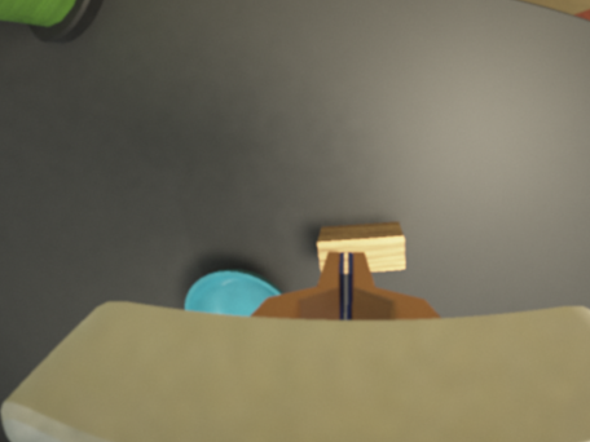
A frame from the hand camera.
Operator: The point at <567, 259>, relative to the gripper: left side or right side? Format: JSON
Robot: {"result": "right"}
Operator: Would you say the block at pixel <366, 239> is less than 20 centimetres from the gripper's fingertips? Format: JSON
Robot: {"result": true}
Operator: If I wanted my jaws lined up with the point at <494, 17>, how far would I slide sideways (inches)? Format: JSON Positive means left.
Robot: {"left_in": -4.1}
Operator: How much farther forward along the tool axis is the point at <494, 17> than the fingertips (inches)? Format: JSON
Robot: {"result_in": 5.2}
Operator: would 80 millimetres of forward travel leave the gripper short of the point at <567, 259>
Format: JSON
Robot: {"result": true}
